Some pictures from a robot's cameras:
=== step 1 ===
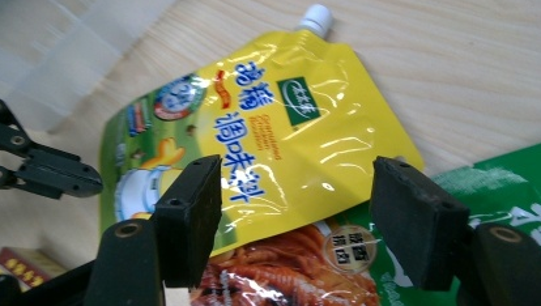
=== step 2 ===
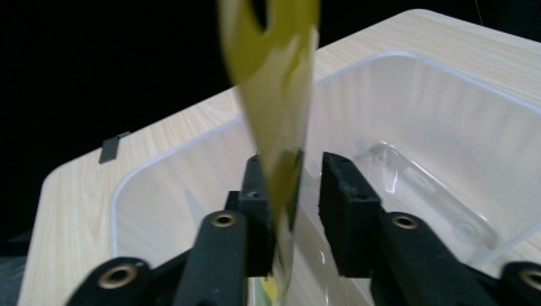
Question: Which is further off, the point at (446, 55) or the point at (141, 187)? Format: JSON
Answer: {"result": "point at (446, 55)"}

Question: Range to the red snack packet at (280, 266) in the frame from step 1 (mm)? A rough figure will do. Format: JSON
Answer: {"result_mm": 145}

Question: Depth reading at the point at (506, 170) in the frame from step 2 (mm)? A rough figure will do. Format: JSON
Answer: {"result_mm": 181}

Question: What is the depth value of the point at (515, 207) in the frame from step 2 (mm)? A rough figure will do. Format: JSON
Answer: {"result_mm": 185}

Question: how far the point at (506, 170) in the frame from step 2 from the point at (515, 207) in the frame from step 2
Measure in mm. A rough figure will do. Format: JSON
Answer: {"result_mm": 26}

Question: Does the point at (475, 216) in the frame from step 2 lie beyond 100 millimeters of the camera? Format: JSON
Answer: {"result": true}

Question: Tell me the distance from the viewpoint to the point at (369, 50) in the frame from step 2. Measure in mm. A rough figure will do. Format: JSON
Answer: {"result_mm": 404}

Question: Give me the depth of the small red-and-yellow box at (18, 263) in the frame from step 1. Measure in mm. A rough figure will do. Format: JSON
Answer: {"result_mm": 188}

